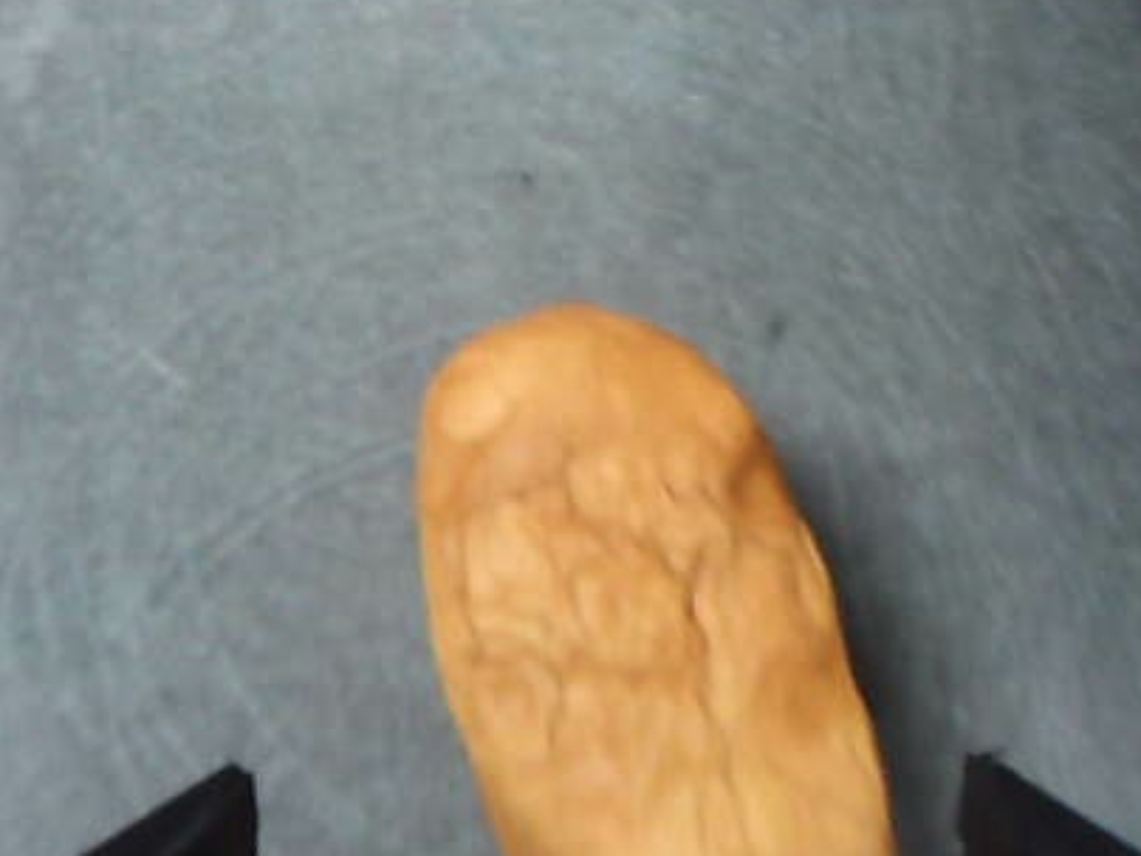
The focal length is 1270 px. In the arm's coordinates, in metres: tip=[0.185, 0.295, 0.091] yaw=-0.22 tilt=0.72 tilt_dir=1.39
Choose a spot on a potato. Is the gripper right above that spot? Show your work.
Potato: pixel (656, 656)
Spot straight below the gripper: (620, 829)
Gap right in the picture: about 0.004 m
Gap up in the picture: about 0.019 m
Picture right, in the arm's axes = (cos(yaw), sin(yaw)) = (cos(-0.22), sin(-0.22)) = (0.976, -0.218)
Picture up, in the arm's axes = (-sin(yaw), cos(yaw)) = (0.218, 0.976)
Move = gap right * picture right + gap up * picture up = 0.004 * (0.976, -0.218) + 0.019 * (0.218, 0.976) = (0.008, 0.018) m
Target = tip + move = (0.185, 0.295) + (0.008, 0.018) = (0.193, 0.313) m
Distance to move = sqrt(0.008^2 + 0.018^2) = 0.01970 m
Lined up (within 0.02 m)? 0.01970 < 0.02, so yes
